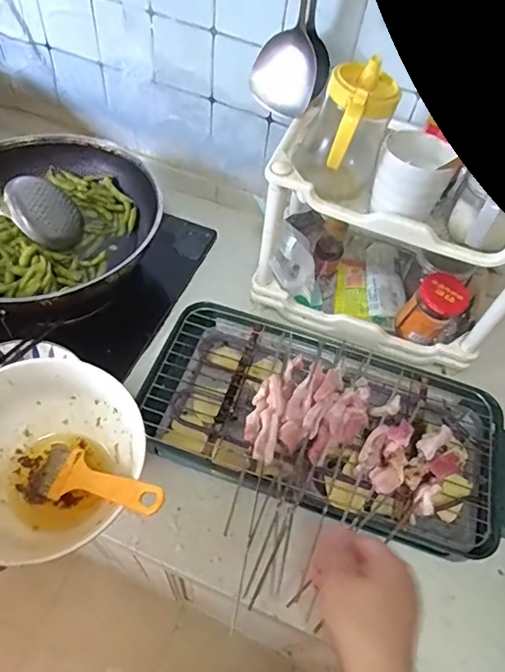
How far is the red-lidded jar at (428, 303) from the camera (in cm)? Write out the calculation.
Opposite edges: (455, 277), (411, 341)
Actual size across the line of sight ~ 11.1 cm
Apparent size = sqrt((455 - 411)**2 + (341 - 277)**2) = 78 px
Focal length ~ 490 px
Distance = focal length * actual size / apparent size = 490 * 11.1 / 78 = 69.7 cm
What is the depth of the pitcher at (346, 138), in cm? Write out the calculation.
Opposite edges: (379, 58), (316, 193)
Actual size across the line of sight ~ 17.4 cm
Apparent size = sqrt((379 - 316)**2 + (193 - 58)**2) = 149 px
Distance = focal length * actual size / apparent size = 490 * 17.4 / 149 = 57.2 cm
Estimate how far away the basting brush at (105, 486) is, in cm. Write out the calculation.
Opposite edges: (32, 478), (164, 499)
Actual size across the line of sight ~ 10.4 cm
Apparent size = sqrt((164 - 32)**2 + (499 - 478)**2) = 134 px
Distance = focal length * actual size / apparent size = 490 * 10.4 / 134 = 38.0 cm
